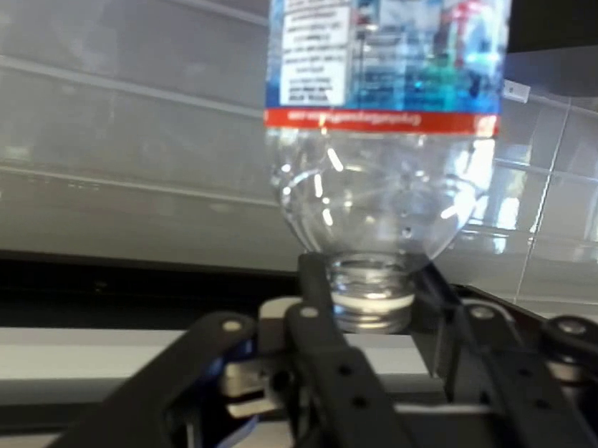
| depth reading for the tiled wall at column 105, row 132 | 550 mm. |
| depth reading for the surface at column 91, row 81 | 533 mm. |
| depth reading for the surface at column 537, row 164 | 850 mm. |
